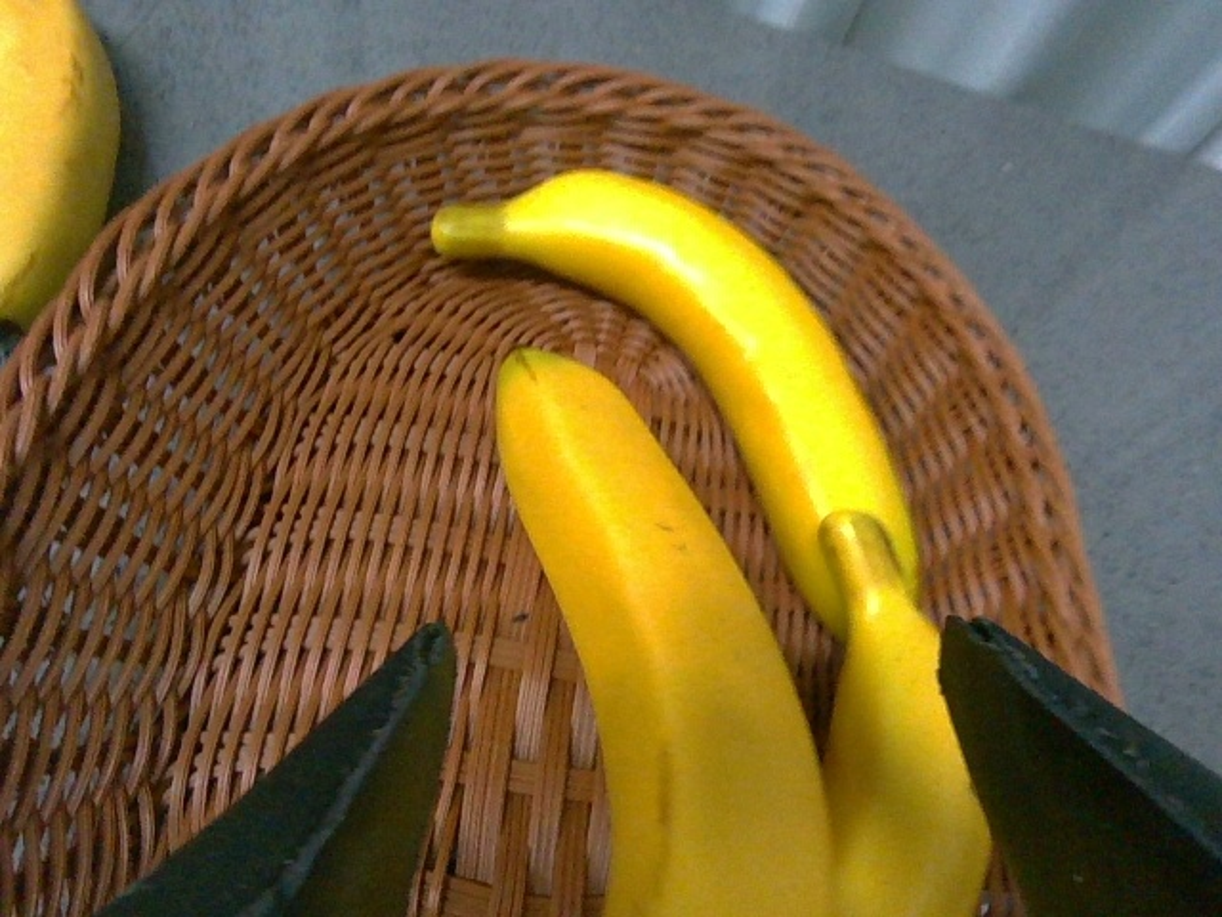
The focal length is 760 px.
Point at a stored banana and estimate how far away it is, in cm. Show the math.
Location: (617, 234)
Endpoints: (536, 187), (915, 554)
Size in pixels = √((915 - 536)² + (554 - 187)²) = 528 px
Actual size ≈ 16.2 cm
Distance from the camera = focal length × actual size / size in pixels = 760 × 16.2 / 528 = 23.3 cm
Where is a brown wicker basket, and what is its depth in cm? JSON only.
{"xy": [252, 486], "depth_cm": 20.7}
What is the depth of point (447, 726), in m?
0.094
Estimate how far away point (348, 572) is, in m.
0.204
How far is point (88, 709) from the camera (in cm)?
16.1
